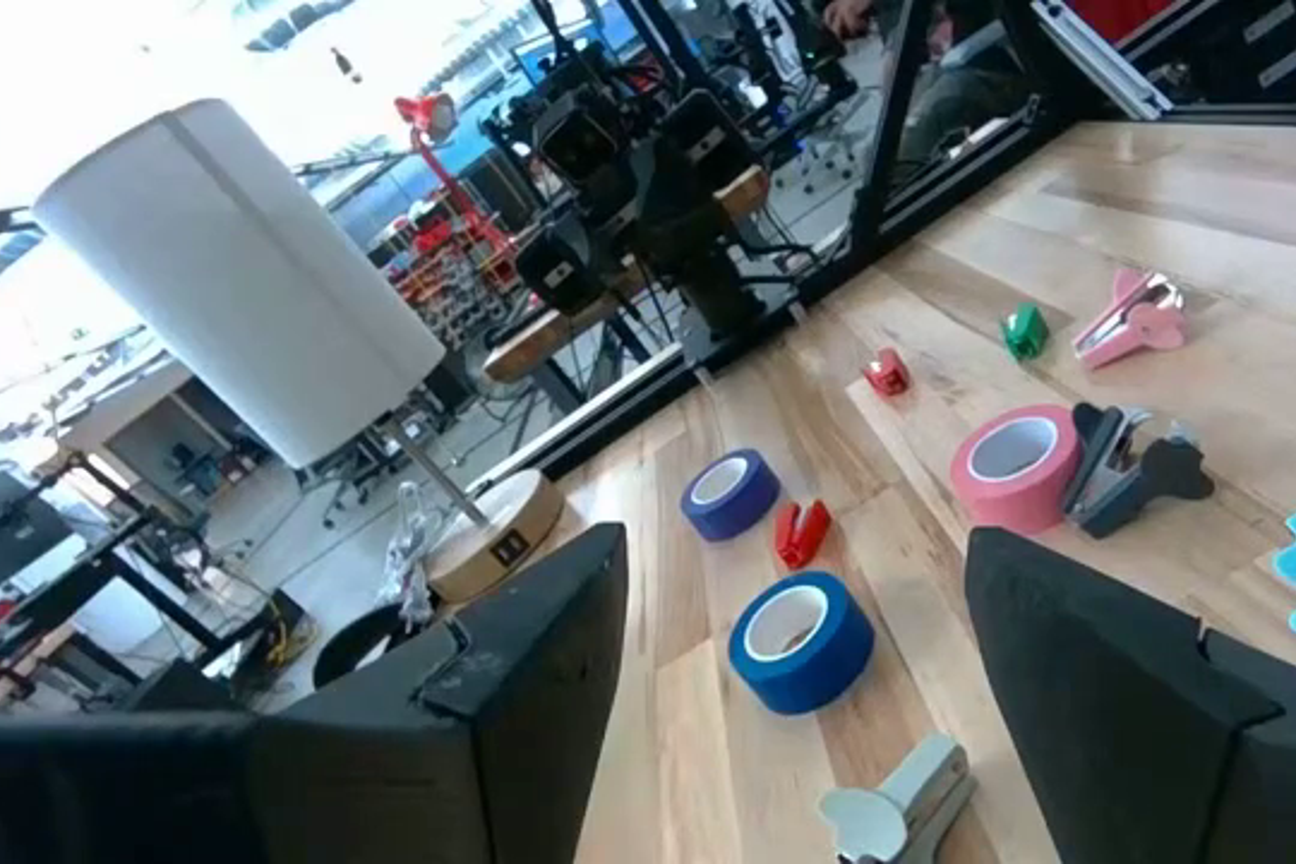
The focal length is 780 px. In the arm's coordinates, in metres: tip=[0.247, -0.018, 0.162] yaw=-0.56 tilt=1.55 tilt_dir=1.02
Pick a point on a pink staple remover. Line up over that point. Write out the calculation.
Pink staple remover: pixel (1138, 325)
Spot straight below the gripper: below the picture
Offset right in the picture ≈ 0.140 m
Offset up in the picture ≈ 0.281 m
Picture right, in the arm's axes = (cos(yaw), sin(yaw)) = (cos(-0.56), sin(-0.56)) = (0.847, -0.531)
Picture up, in the arm's axes = (-sin(yaw), cos(yaw)) = (0.531, 0.847)
Move = offset right · picture right + offset up · picture up = 0.140 · (0.847, -0.531) + 0.281 · (0.531, 0.847) = (0.268, 0.164) m
Goal = tip + move = (0.247, -0.018) + (0.268, 0.164) = (0.515, 0.146) m
Distance to move = √(0.268² + 0.164²) = 0.314 m
Already lined up (within 0.02 m)? 0.314 ≥ 0.02, so no
